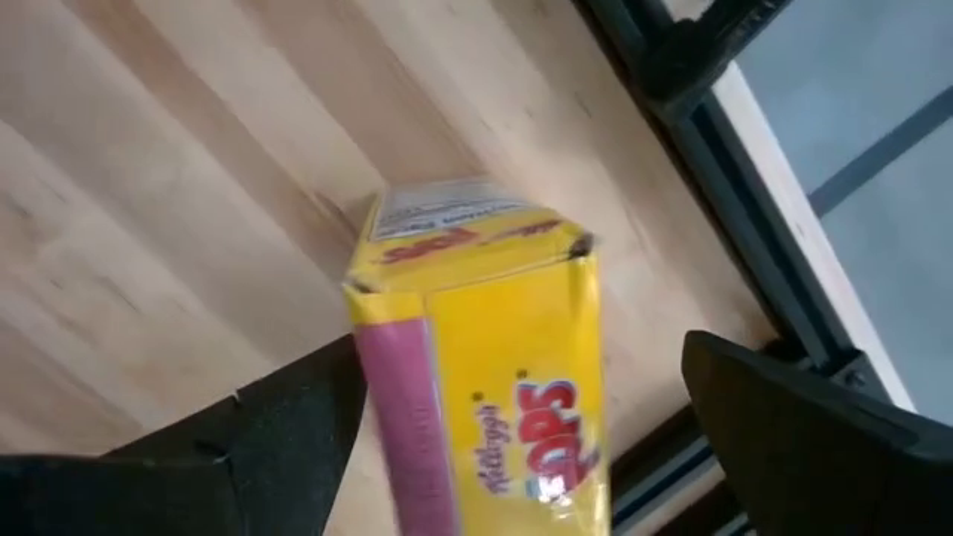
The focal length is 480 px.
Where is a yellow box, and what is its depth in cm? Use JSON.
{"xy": [471, 288], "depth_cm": 7.8}
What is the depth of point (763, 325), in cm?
23.7
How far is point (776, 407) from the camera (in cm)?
7.6
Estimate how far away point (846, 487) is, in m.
0.064
